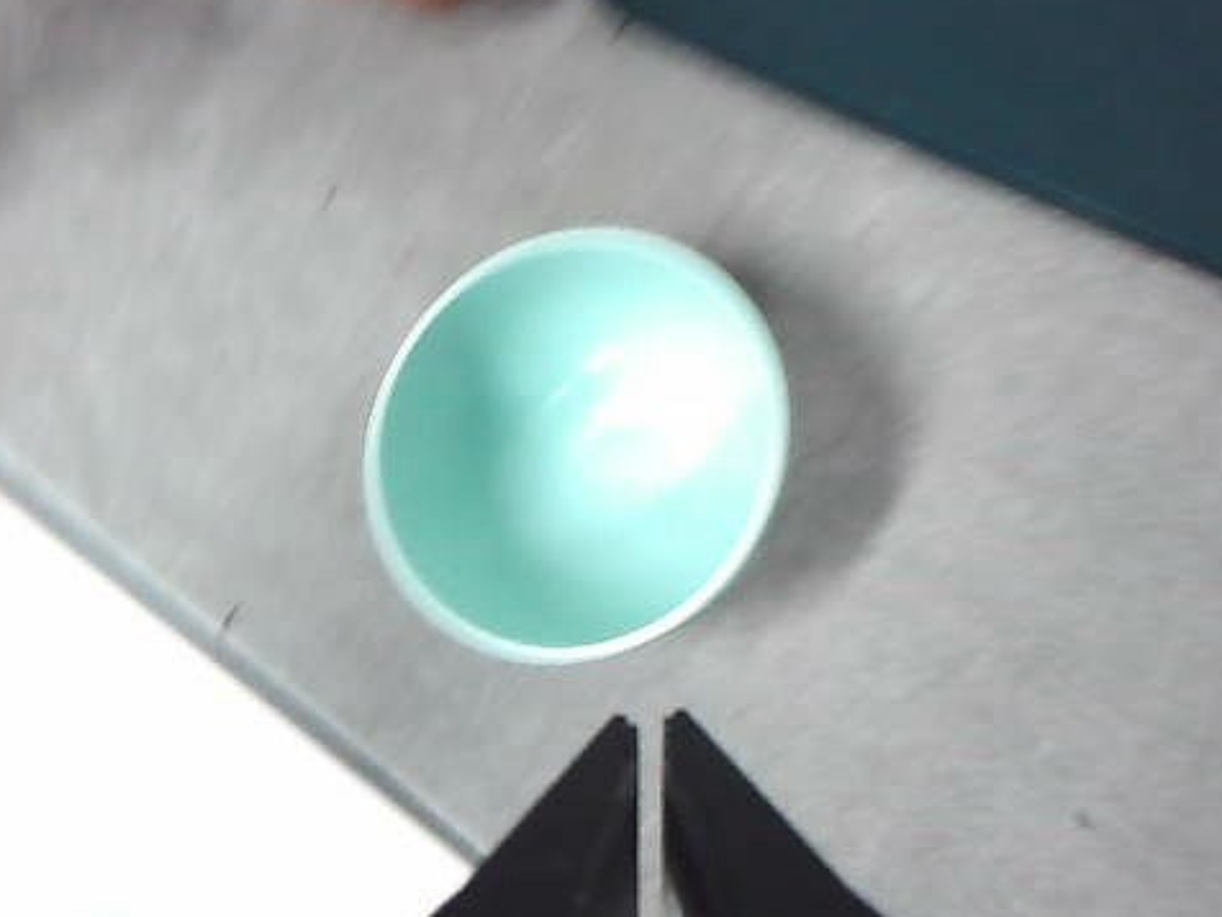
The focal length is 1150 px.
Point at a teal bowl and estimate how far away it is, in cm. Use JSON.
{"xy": [581, 425], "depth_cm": 37.3}
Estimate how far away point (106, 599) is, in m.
0.415
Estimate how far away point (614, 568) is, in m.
0.349
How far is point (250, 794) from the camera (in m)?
0.379
